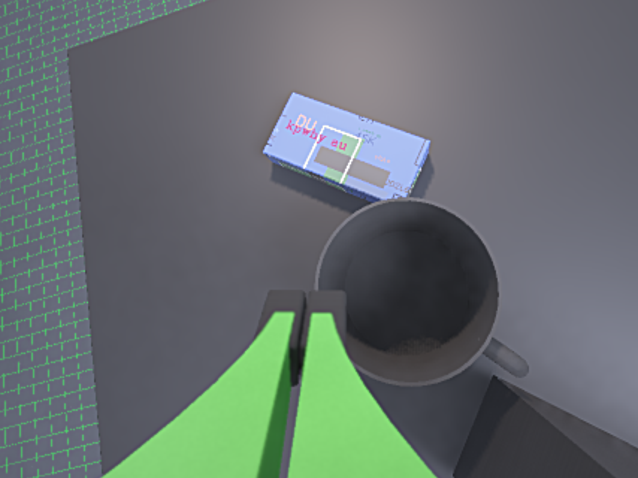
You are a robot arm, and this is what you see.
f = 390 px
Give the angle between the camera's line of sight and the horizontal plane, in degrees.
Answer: 75
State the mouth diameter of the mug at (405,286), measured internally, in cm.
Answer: 8.8
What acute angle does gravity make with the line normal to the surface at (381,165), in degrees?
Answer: 0
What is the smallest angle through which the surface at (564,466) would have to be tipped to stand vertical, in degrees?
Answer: 0
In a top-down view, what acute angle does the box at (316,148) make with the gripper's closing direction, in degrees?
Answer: 24
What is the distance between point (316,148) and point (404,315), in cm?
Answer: 13.8
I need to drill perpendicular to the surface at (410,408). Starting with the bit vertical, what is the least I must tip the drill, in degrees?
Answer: 0
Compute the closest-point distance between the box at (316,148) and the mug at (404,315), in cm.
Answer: 1.1
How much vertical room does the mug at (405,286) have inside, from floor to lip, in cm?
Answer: 8.9
